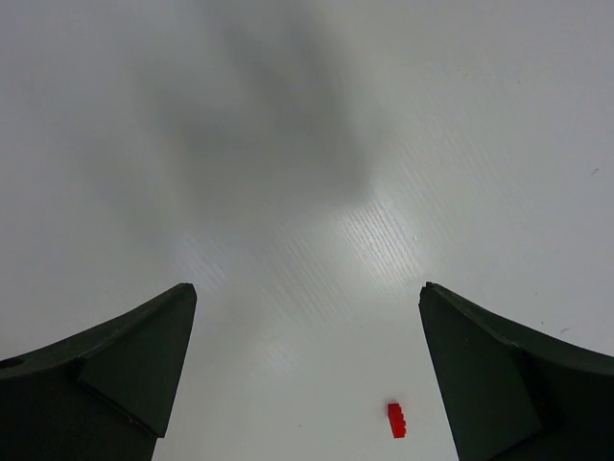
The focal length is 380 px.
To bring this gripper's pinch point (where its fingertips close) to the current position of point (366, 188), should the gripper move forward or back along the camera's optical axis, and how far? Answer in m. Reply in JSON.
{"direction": "forward", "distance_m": 0.132}

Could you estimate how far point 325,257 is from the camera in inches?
11.68

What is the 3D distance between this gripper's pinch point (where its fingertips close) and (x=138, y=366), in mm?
67

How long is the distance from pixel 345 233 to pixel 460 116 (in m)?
0.117

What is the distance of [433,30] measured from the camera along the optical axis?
250 mm

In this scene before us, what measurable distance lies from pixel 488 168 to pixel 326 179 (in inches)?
4.73

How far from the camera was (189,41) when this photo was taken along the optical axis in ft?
0.819

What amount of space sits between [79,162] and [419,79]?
0.250 m

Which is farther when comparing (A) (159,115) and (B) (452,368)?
(A) (159,115)

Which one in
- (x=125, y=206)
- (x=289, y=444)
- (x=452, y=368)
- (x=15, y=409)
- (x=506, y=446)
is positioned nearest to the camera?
(x=15, y=409)

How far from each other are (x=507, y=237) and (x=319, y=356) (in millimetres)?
182

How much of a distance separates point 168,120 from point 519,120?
0.250m

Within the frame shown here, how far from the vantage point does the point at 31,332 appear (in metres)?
0.313

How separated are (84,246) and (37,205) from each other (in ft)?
0.146

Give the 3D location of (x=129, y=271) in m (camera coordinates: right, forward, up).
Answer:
(-0.146, 0.298, -0.029)

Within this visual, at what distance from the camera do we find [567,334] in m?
0.321

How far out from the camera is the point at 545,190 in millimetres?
283

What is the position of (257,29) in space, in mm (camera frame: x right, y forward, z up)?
(-37, 248, 136)

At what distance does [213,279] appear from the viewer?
0.987 feet

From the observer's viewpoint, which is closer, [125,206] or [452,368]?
[452,368]

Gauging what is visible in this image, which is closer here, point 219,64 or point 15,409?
point 15,409

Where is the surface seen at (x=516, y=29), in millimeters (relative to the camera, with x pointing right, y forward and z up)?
(136, 251, 138)

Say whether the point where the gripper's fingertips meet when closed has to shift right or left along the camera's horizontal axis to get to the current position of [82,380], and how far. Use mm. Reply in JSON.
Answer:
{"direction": "left", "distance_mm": 44}

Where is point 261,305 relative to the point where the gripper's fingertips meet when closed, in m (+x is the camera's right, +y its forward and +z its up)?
(-0.040, 0.160, -0.036)

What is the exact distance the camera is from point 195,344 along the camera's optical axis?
1.043 feet

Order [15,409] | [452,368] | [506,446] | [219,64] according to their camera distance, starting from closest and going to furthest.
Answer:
[15,409]
[506,446]
[452,368]
[219,64]

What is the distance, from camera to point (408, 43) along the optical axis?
25.2cm
